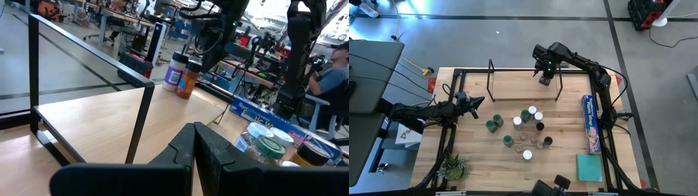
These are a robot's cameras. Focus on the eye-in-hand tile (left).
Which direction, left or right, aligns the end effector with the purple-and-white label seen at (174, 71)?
My answer: left.

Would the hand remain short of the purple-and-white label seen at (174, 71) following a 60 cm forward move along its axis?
Nope

